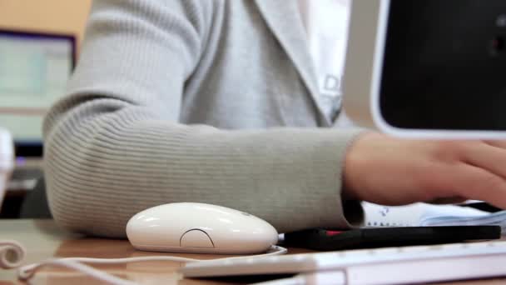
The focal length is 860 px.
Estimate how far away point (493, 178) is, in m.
0.599
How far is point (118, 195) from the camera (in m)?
0.734
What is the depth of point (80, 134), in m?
0.773
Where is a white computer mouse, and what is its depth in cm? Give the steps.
Pixel: (200, 229)
Endpoints: (126, 226), (276, 234)
Apparent span = √((276 − 126)² + (234 − 226)²) = 150 px
Physical span ≈ 11.0 cm
Depth = focal length × physical span / apparent span = 860 × 11.0 / 150 = 63.1 cm
